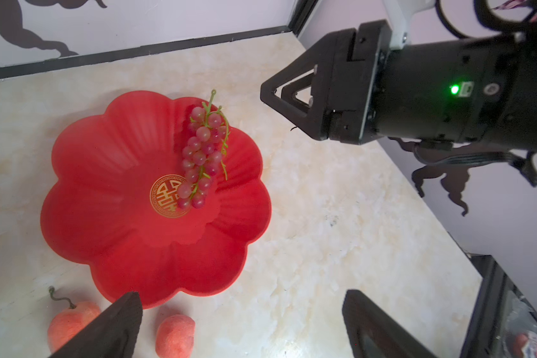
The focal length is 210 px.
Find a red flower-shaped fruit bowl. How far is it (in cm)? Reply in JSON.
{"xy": [155, 249], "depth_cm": 26.4}
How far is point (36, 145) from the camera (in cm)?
26.7
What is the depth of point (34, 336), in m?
0.20
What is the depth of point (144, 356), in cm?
22.7
